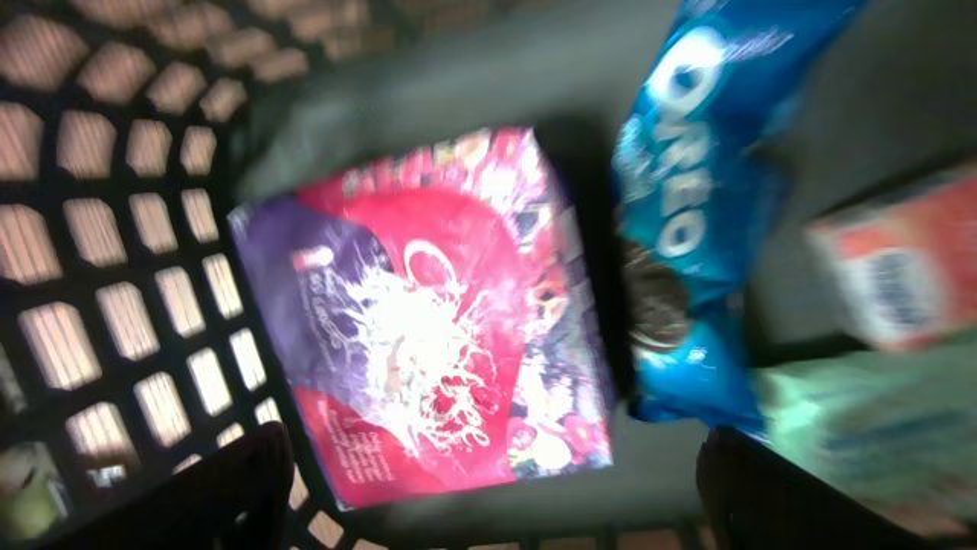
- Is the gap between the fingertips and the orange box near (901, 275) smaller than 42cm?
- yep
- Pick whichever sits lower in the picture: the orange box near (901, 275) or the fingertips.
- the fingertips
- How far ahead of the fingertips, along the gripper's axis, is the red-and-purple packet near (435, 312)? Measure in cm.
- around 7.5cm
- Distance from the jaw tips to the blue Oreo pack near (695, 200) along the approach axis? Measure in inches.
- around 3.9in
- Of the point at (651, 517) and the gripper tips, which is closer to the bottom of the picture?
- the point at (651, 517)
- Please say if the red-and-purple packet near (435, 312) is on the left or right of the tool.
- left
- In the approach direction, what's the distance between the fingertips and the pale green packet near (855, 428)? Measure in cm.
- around 7.3cm
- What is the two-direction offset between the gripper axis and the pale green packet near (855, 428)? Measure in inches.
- 5.5in right, 2.5in down
